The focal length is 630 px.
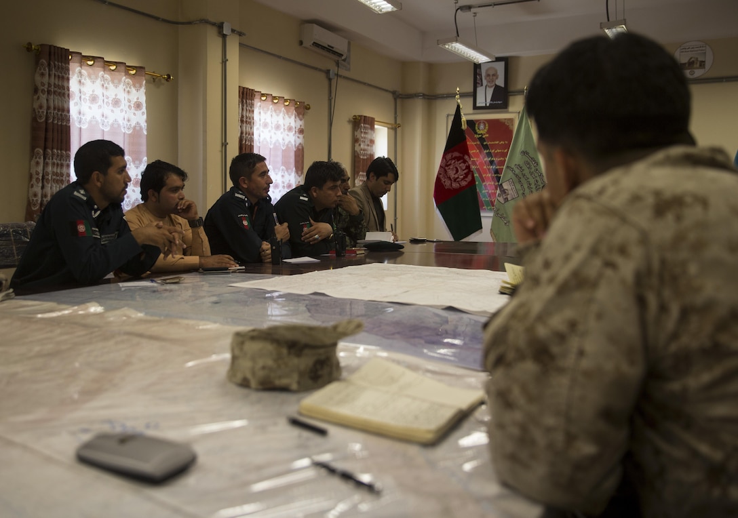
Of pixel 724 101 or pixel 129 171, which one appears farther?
pixel 724 101

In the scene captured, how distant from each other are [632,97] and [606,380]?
1.11 ft

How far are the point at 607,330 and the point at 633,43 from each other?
0.37m

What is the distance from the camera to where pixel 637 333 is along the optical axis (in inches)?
26.2

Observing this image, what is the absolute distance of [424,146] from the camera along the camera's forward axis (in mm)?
8656

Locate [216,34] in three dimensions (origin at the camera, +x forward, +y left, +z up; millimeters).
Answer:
(5328, 1295, 1906)

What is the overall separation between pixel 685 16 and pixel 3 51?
6660mm

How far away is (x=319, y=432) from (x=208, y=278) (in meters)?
1.82

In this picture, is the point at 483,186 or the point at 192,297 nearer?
the point at 192,297

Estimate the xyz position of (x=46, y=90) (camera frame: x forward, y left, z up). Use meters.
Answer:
(4.25, 2.19, 1.14)

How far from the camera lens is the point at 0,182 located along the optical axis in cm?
417

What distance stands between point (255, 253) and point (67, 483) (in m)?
2.62

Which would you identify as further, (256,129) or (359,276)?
(256,129)

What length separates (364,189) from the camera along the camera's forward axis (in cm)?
504

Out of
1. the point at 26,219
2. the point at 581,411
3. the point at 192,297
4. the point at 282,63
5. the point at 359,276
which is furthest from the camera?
the point at 282,63

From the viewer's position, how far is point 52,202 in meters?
2.42

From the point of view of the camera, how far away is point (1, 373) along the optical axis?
1.20 m

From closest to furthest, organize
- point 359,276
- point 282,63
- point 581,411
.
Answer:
point 581,411 → point 359,276 → point 282,63

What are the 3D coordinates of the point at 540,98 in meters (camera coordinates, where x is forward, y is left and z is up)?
(0.82, -0.23, 0.21)

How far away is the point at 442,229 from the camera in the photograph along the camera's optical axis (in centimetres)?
887

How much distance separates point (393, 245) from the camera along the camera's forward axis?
415 cm

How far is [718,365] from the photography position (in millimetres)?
672

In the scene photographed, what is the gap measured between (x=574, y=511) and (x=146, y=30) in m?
5.21
